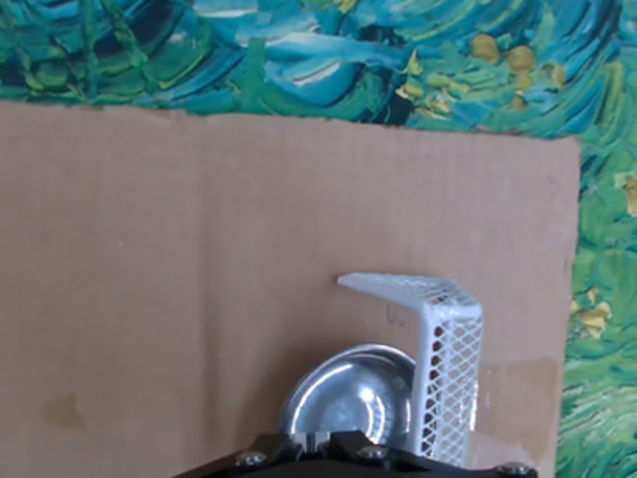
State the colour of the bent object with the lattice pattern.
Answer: The bent lattice object is white.
distance camera the spot at (582,58)
Answer in a sentence.
Answer: The spot at (582,58) is at a depth of 0.339 m.
In this image, which is closer: the spot at (350,395) or the spot at (551,285)? Answer in a sentence.
Answer: Between the spot at (551,285) and the spot at (350,395), the nearer to the camera turns out to be the spot at (350,395).
Identify the one closer to the camera: the spot at (442,87) or the spot at (27,376). Answer in a sentence.
Answer: For the spot at (442,87) versus the spot at (27,376), closer to the camera is the spot at (27,376).
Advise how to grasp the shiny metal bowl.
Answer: Pinch it by the rim.
I want to know how far the spot at (582,58) is from the spot at (592,477). Answer in a sentence.
Answer: From the spot at (582,58) to the spot at (592,477) it is 0.222 m.
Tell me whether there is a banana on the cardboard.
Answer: No, there is no banana on the cardboard.
